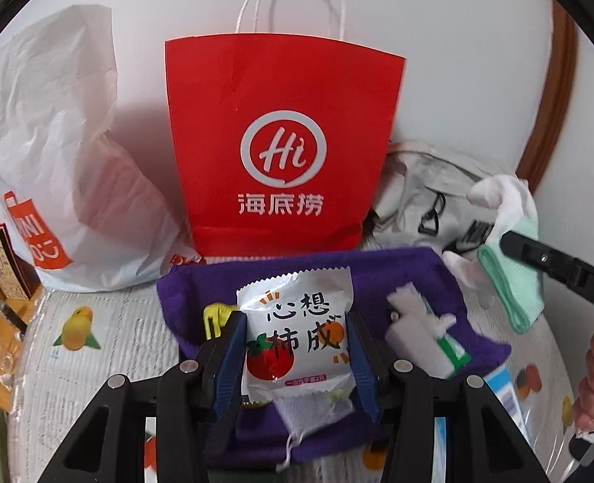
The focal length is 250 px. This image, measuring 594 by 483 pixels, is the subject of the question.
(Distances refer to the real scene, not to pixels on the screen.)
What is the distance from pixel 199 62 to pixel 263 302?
20.6 centimetres

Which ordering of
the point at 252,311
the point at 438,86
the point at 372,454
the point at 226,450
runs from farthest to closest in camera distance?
the point at 438,86
the point at 372,454
the point at 226,450
the point at 252,311

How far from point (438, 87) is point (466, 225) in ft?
0.768

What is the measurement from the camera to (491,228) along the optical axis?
0.332m

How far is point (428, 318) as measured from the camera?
0.829ft

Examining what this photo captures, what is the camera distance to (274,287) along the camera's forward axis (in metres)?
0.122

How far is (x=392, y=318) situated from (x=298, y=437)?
0.182m

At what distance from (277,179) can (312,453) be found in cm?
26.1

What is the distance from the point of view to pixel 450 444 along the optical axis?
0.050 meters

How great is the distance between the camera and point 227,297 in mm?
274

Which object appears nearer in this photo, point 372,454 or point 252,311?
point 252,311

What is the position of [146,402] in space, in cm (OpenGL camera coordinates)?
(-4.9, -5.2, -5.9)

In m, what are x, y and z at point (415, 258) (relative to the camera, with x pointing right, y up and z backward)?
(0.165, -0.023, -0.326)

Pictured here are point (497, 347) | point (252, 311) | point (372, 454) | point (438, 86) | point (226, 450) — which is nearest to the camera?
point (252, 311)

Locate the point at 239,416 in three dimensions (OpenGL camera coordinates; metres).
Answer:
(-0.053, -0.159, -0.187)

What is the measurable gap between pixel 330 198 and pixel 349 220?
0.044 m

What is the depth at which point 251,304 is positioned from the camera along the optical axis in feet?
0.393

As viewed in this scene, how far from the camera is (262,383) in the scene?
0.104m

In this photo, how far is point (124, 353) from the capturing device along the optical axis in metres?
0.212

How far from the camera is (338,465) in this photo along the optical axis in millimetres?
162

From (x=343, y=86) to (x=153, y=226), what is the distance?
253 millimetres

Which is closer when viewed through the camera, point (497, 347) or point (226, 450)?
point (226, 450)

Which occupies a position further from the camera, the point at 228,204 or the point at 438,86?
the point at 438,86
